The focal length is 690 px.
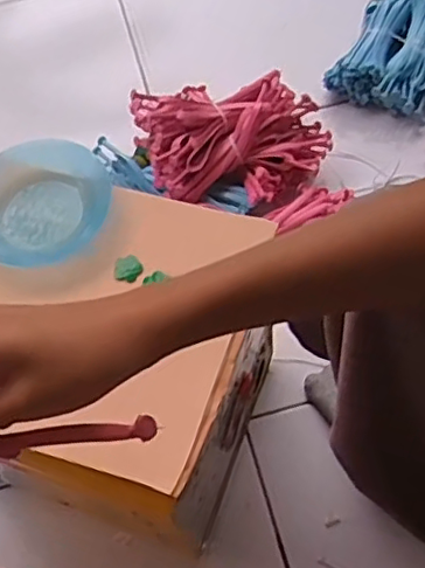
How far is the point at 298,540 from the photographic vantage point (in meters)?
0.684

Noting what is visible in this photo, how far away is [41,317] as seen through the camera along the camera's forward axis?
30.1 centimetres

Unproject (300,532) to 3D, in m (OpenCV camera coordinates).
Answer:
(0.087, 0.246, 0.688)

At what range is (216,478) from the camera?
636 millimetres

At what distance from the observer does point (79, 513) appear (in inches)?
26.86

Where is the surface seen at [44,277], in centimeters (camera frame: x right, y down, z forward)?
(-13.5, -0.5, 55.5)

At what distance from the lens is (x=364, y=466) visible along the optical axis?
1.466ft

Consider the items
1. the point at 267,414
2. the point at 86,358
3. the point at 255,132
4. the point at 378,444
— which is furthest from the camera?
the point at 255,132

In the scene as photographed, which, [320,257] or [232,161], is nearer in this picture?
[320,257]

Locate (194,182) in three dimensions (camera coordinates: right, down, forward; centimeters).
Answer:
(-2.2, -12.2, 83.6)

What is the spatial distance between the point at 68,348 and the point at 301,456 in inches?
18.92

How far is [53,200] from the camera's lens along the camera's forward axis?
604mm

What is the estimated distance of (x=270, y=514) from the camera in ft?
2.290

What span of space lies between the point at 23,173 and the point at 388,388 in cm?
37.1

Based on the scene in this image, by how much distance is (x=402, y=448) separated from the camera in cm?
43.3

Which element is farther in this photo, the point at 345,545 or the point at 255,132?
the point at 255,132

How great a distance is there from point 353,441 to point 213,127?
50.0 cm

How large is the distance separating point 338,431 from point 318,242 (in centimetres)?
16.2

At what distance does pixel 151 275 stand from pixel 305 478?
0.293 metres

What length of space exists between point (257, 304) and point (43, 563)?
456 millimetres

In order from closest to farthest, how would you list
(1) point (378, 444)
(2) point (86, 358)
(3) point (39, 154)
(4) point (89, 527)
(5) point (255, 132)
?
(2) point (86, 358) → (1) point (378, 444) → (3) point (39, 154) → (4) point (89, 527) → (5) point (255, 132)

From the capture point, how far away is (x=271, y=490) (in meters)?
0.707

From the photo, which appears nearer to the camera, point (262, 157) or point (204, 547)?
point (204, 547)
